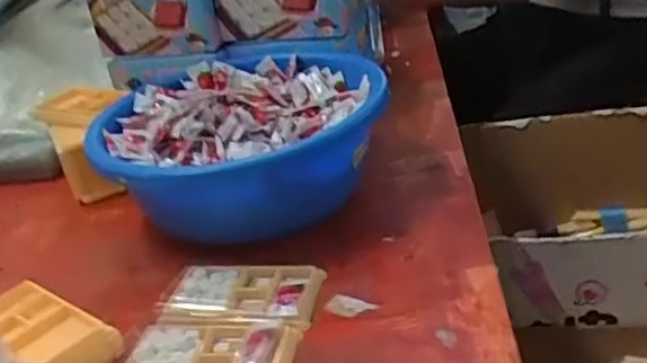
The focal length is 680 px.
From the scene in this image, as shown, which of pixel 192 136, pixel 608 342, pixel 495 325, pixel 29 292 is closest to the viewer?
pixel 495 325

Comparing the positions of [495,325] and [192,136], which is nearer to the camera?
[495,325]

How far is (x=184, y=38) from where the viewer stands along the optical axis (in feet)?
2.895

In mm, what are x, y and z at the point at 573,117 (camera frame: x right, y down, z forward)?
(402, -102, 1098)

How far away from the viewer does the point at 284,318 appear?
573 mm

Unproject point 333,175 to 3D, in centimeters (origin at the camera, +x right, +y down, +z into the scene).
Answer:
(0.9, -0.6, 67.7)

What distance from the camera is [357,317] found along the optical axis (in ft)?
1.897

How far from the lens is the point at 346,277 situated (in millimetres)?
620

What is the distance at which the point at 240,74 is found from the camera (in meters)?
0.847

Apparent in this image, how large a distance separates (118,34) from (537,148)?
674 millimetres

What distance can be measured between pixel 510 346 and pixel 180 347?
26.1cm

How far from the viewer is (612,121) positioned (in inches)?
43.47

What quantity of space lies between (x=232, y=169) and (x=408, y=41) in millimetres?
655

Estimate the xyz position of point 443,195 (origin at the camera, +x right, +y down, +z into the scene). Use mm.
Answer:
(136, 16, 774)

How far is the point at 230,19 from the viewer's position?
0.870 meters

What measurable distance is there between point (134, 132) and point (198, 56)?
183 mm

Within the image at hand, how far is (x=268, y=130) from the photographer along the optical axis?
0.765 meters

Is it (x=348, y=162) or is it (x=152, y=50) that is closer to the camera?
(x=348, y=162)

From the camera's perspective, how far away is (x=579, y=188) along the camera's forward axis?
1143mm

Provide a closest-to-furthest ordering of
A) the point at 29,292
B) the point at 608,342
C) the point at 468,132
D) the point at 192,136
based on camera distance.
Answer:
the point at 29,292 → the point at 192,136 → the point at 608,342 → the point at 468,132

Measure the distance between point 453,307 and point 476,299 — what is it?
0.81 inches

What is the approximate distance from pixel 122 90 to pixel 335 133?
0.377 m

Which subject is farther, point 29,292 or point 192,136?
point 192,136
